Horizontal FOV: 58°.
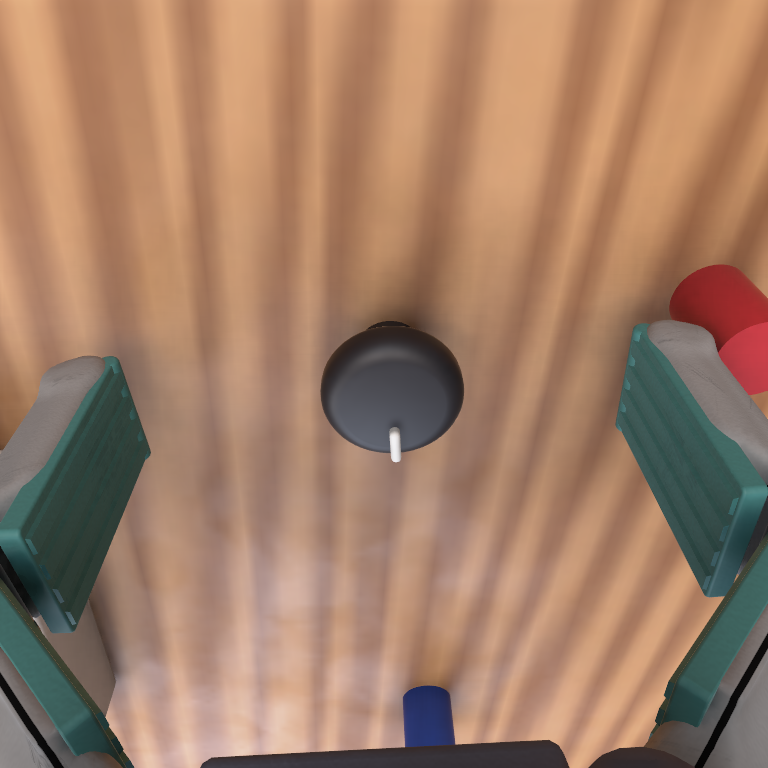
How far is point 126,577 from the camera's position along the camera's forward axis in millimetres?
189

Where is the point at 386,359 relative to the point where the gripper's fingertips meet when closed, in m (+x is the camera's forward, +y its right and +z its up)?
(-0.012, 0.002, 0.005)

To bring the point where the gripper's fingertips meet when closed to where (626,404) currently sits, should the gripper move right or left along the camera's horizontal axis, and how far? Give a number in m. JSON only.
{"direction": "right", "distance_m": 0.048}

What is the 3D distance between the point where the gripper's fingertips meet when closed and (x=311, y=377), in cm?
2.1

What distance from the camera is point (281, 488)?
0.560ft

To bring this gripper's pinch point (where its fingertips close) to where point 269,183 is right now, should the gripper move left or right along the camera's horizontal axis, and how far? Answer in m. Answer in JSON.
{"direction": "left", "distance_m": 0.020}

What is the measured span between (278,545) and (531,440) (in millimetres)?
73

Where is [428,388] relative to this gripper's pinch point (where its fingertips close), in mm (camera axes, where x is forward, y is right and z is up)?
(-8, 9, 0)

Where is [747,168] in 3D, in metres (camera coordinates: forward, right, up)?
(0.125, 0.066, 0.039)

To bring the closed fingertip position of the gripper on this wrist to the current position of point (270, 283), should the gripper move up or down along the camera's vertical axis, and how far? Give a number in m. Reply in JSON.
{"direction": "up", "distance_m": 0.021}

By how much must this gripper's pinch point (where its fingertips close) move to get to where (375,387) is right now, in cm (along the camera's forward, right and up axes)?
(-0.9, 0.0, 0.0)

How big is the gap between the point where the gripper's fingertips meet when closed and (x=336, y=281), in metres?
0.023

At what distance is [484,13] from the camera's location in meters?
0.109

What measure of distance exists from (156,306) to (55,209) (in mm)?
25

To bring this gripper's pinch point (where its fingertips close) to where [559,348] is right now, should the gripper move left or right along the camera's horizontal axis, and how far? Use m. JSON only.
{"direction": "right", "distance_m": 0.039}

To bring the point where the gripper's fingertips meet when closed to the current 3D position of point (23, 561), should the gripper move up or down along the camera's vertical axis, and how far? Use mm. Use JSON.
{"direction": "down", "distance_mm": 25}

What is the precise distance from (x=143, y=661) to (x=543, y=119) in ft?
0.631

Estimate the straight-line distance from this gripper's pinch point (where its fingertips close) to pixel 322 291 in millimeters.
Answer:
23

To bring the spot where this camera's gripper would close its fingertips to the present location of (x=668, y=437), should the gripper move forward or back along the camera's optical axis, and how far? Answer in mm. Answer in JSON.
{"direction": "back", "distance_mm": 22}

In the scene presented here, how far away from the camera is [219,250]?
13.2cm
